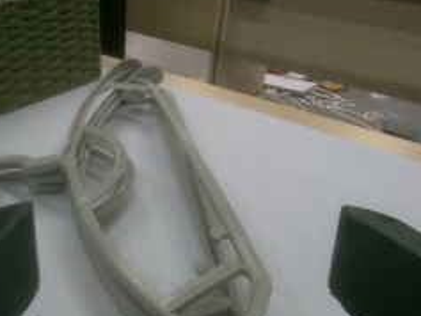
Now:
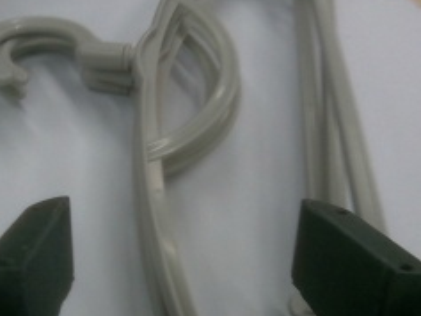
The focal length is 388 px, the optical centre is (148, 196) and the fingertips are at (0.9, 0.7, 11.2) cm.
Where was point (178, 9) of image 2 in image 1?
[84, 134]
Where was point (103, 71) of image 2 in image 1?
[42, 176]
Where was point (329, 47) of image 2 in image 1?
[181, 137]
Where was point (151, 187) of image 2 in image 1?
[89, 221]
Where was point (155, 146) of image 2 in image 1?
[84, 200]
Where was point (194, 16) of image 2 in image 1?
[94, 136]
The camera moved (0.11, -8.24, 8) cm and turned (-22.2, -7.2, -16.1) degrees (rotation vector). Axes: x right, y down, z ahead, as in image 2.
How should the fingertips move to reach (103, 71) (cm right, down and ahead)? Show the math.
Match in image 1: (42, 176)
Lens distortion: small
With the camera's turn undone = (42, 176) rotated by (22.2, 7.2, 16.1) degrees = (117, -7)
Disparity in y = -7 - 71 = -78 px
Pixels from centre = -7 - 196 = -203 px
Depth = (focal length * move down - pixels from centre * move ahead) / disparity = (388 * (-8.24) - (-203) * 8) / (-78) = (-3197.12 - (-1624)) / (-78) = -1573.12 / (-78) = 20.2 cm
Right of the camera = (x - centre x) * depth / focal length = (103 - 148) * 20.2 / 388 = -2.3 cm
Down from the camera = (y - centre y) * depth / focal length = (71 - 196) * 20.2 / 388 = -6.5 cm
Offset = (right, down, depth) - fingertips = (-2.3, -6.5, 20.2) - (0.9, 0.7, 11.2) = (-3.2, -7.2, 9.0) cm
Would closing now pinch that exact spot? no
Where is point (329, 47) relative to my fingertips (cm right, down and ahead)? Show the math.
Match in image 1: (181, 137)
Lens distortion: small
With the camera's turn undone = (181, 137) rotated by (22.2, 7.2, 16.1) degrees = (281, -15)
Disparity in y = -15 - 47 = -62 px
Pixels from centre = -15 - 196 = -211 px
Depth = (focal length * move down - pixels from centre * move ahead) / disparity = (388 * (-8.24) - (-211) * 8) / (-62) = (-3197.12 - (-1688)) / (-62) = -1509.12 / (-62) = 24.3 cm
Right of the camera ~ 11.5 cm
Down from the camera ~ -9.5 cm
Offset = (right, down, depth) - fingertips = (11.5, -9.5, 24.3) - (0.9, 0.7, 11.2) = (10.6, -10.2, 13.1) cm
Would closing now pinch that exact spot? no
